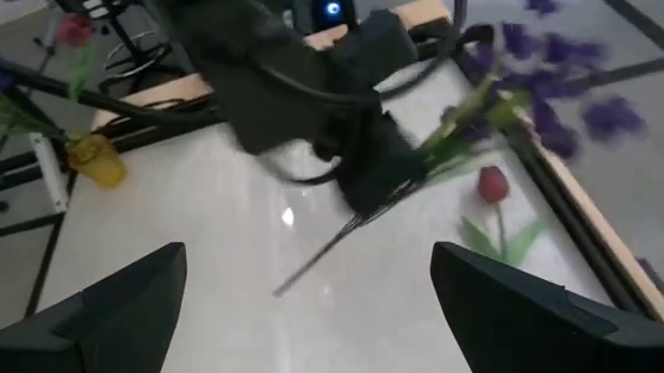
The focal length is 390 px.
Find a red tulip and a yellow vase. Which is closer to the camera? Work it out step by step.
Red tulip: pixel (494, 184), depth ≈ 45.9 cm
Yellow vase: pixel (94, 157), depth ≈ 67.9 cm
Compare the depths: 45.9 < 67.9
Answer: red tulip
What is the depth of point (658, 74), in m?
1.486
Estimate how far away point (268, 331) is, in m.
0.461
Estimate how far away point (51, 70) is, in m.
3.124
